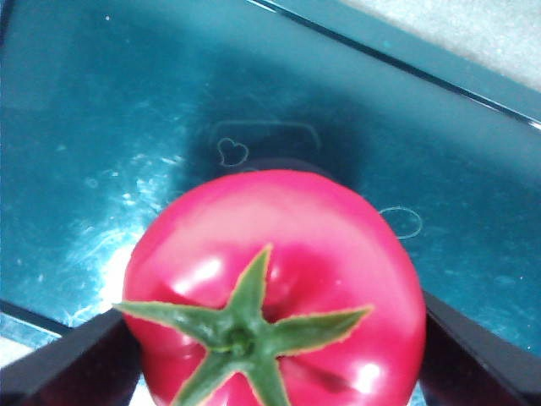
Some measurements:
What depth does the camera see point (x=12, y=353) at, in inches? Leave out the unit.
6.1
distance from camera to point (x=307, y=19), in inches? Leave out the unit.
5.2
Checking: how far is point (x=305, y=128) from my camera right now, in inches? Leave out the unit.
5.4
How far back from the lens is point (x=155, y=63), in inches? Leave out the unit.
5.3
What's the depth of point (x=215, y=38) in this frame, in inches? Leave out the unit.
5.3
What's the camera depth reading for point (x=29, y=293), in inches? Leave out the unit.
5.8
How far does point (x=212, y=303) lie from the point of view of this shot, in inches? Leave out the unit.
3.2
